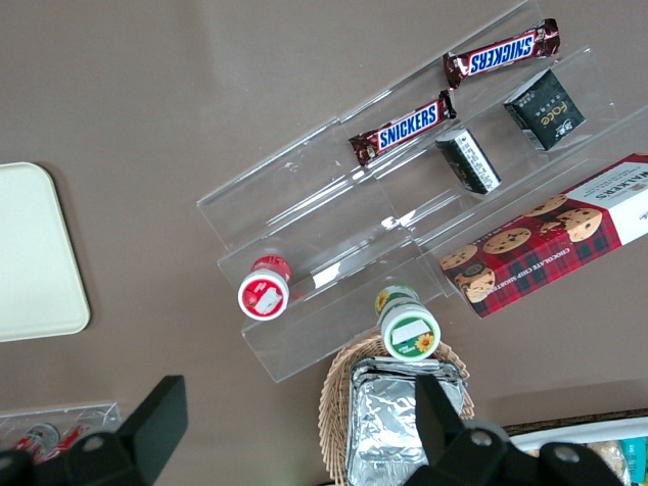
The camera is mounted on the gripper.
[request] Give me the depth of pixel <140, 397>.
[reply] ~65.9 centimeters
[request] Camera-to-pixel <162, 253> range?
[reply] ~59.1 centimeters
[request] From the camera, how far is pixel <173, 87>?
[reply] ~53.8 centimeters
[request] Depth estimate for pixel <159, 421>, please.
[reply] ~12.2 centimeters
[request] Please verify whether the lens is less than 70 centimeters from pixel <164, 155>. (Y/N)
[reply] Y
[request] I'd like the distance from the camera to pixel <335, 435>.
[reply] ~62.5 centimeters
